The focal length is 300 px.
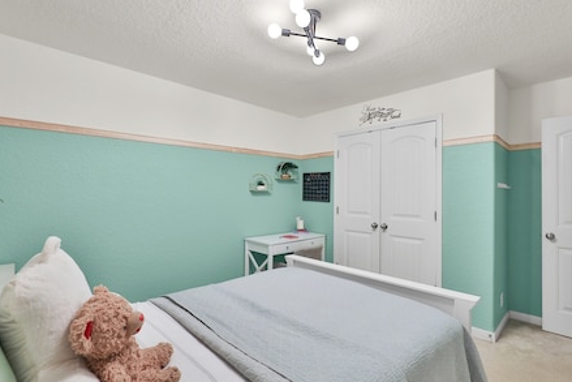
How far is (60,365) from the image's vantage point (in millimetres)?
798

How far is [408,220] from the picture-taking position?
3.07 m

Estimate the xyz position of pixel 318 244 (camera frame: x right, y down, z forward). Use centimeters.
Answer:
(42, 67, 375)

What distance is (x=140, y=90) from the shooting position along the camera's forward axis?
273cm

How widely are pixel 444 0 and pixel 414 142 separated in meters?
1.54

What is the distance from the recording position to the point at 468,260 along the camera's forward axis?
2673mm

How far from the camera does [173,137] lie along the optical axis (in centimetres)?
294

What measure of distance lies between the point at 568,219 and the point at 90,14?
4.00 meters

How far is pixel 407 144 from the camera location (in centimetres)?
309

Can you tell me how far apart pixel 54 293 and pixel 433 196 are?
9.64ft

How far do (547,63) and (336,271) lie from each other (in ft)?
7.95

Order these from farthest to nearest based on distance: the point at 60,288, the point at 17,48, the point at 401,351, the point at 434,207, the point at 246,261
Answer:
the point at 246,261 > the point at 434,207 > the point at 17,48 > the point at 401,351 > the point at 60,288

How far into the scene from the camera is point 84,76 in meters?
2.45

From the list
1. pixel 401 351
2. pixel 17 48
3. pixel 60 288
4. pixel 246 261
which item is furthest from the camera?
pixel 246 261

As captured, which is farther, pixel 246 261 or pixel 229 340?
pixel 246 261

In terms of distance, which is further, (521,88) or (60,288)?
(521,88)

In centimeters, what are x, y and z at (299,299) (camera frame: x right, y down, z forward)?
(8, 61, 169)

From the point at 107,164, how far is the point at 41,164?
44cm

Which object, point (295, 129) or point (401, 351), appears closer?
point (401, 351)

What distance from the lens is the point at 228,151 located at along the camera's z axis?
132 inches

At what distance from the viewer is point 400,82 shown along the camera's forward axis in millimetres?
2926

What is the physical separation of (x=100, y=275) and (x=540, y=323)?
4001 millimetres

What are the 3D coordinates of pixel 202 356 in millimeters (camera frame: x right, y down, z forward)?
(-327, 653, 1182)
